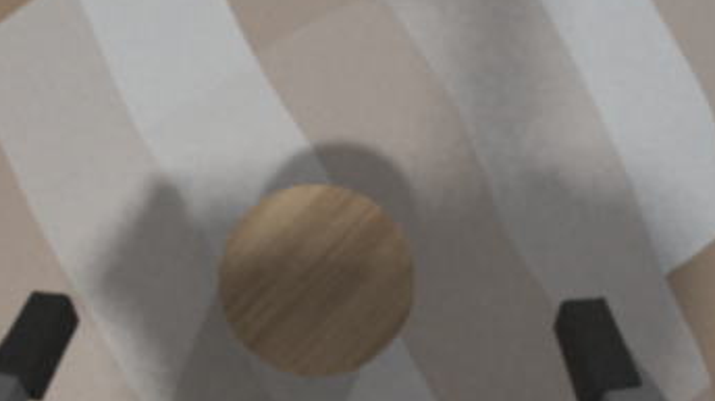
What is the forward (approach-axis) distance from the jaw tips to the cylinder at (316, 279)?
28 mm
